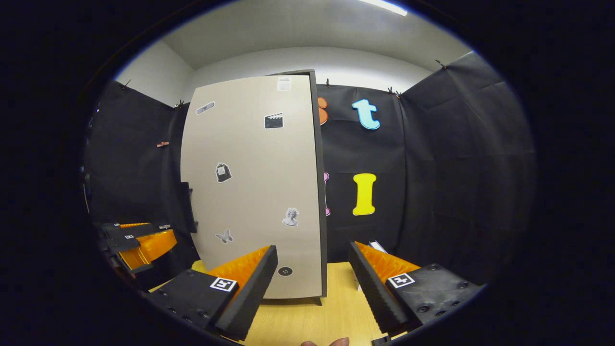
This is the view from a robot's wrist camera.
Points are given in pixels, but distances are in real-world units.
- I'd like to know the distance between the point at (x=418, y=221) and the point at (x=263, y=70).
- 166.5 cm.
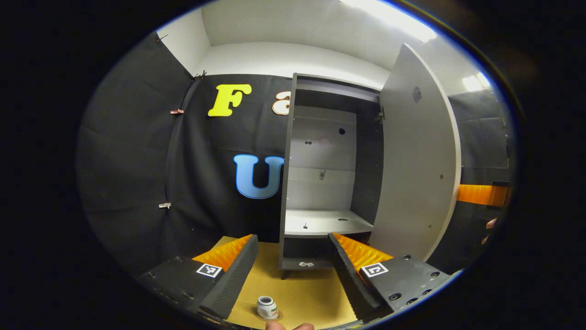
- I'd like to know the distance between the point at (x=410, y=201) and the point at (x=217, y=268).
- 46.7 cm.
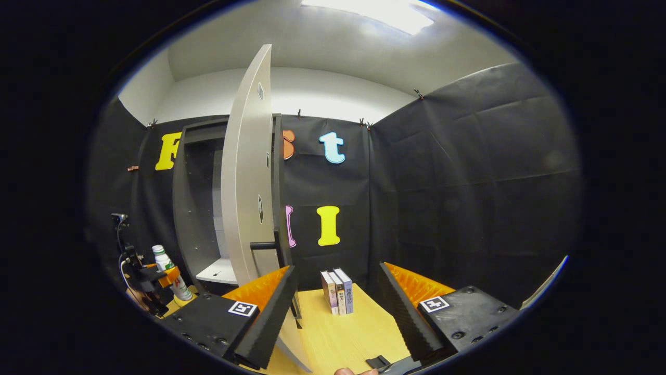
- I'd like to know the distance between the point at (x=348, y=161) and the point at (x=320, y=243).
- 62.4 cm.
